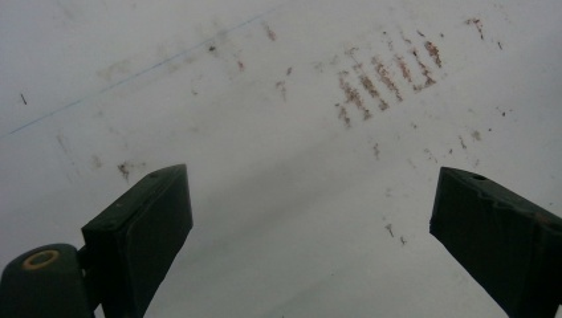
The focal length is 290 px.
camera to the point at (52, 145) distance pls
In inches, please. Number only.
5.5

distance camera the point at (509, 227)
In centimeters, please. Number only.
6.4

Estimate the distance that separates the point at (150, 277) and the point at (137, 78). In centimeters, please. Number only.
11.1

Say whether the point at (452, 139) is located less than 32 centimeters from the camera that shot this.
Yes.

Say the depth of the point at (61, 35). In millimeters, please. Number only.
142

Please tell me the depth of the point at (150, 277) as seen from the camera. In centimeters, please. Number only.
7.0

